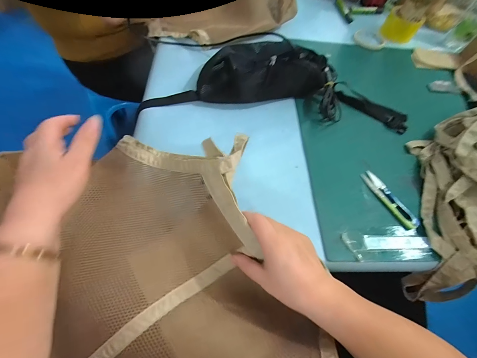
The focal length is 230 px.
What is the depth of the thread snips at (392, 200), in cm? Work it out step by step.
Edges: (363, 173), (415, 228)
Actual span ≈ 13.9 cm
Span in pixels = √((415 − 363)² + (228 − 173)²) = 76 px
Distance = focal length × actual span / span in pixels = 230 × 13.9 / 76 = 42.1 cm
